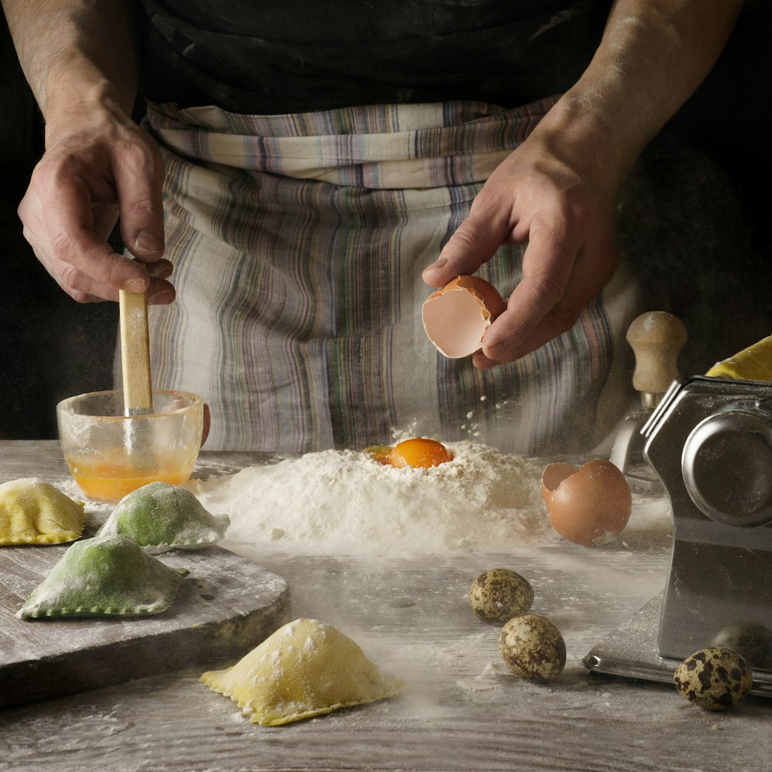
Could you tell me the width of the eggshell half at column 587, row 501?
=> 4.9 centimeters.
Between the two, the pile of flour at column 383, row 504 and the green ravioli at column 104, row 583, which is the larger?
=> The pile of flour.
What's your best estimate of how long the yellow ravioli at column 301, row 675 is?
=> 8.5 centimeters.
Please report the distance between the lens and the green ravioli at column 104, row 583.
=> 71.0 centimeters.
